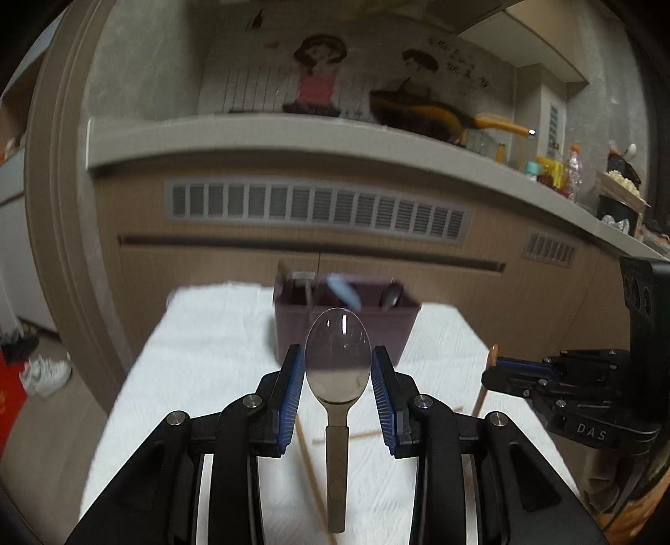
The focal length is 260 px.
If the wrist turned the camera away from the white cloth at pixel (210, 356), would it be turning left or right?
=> right
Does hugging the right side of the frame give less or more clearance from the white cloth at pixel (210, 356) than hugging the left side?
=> more
